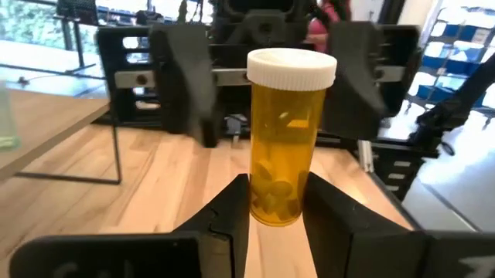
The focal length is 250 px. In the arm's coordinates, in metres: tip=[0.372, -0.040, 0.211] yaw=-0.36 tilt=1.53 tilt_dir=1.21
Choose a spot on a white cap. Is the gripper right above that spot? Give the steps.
White cap: at (284, 69)
Where the gripper would land: below the image
Offset right in the image ≈ -0.009 m
Offset up in the image ≈ -0.028 m, after correcting for the viewing angle (in raw pixels, the point is above the landing spot)
Image right, in the arm's axes = (cos(yaw), sin(yaw)) = (cos(-0.36), sin(-0.36)) = (0.936, -0.352)
Image up, in the arm's axes = (-sin(yaw), cos(yaw)) = (0.352, 0.936)
Move = offset right * image right + offset up * image up = -0.009 * (0.936, -0.352) + (-0.028) * (0.352, 0.936) = (-0.018, -0.023) m
Target = tip + move = (0.372, -0.040) + (-0.018, -0.023) = (0.354, -0.063) m
Distance to move = sqrt((-0.018)^2 + (-0.023)^2) = 0.029 m
Lined up (within 0.02 m)? 0.029 >= 0.02, so no
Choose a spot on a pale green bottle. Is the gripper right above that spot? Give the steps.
Pale green bottle: at (9, 138)
Where the gripper would land: below the image
Offset right in the image ≈ -0.224 m
Offset up in the image ≈ 0.115 m
Image right, in the arm's axes = (cos(yaw), sin(yaw)) = (cos(-0.36), sin(-0.36)) = (0.936, -0.352)
Image up, in the arm's axes = (-sin(yaw), cos(yaw)) = (0.352, 0.936)
Move = offset right * image right + offset up * image up = -0.224 * (0.936, -0.352) + 0.115 * (0.352, 0.936) = (-0.169, 0.186) m
Target = tip + move = (0.372, -0.040) + (-0.169, 0.186) = (0.203, 0.146) m
Distance to move = sqrt((-0.169)^2 + 0.186^2) = 0.251 m
Lined up (within 0.02 m)? 0.251 >= 0.02, so no
